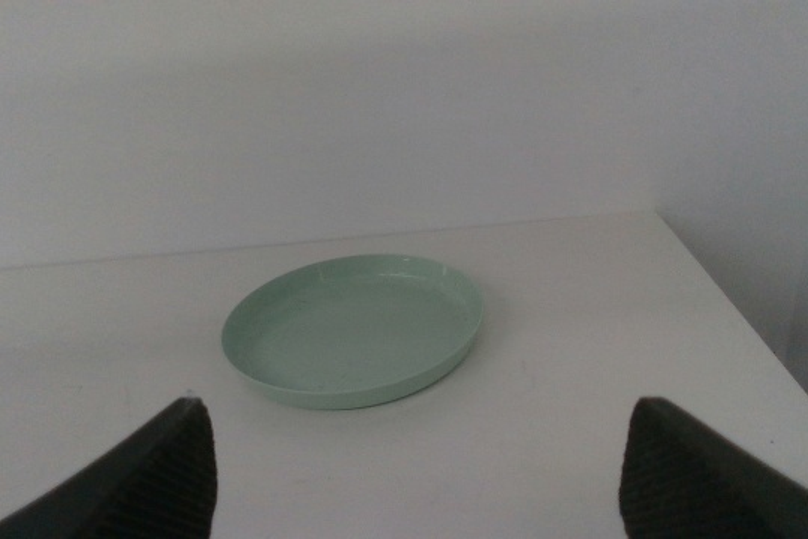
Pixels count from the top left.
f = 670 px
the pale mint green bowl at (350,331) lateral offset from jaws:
Left: 2.9 centimetres.
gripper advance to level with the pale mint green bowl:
34.1 centimetres.
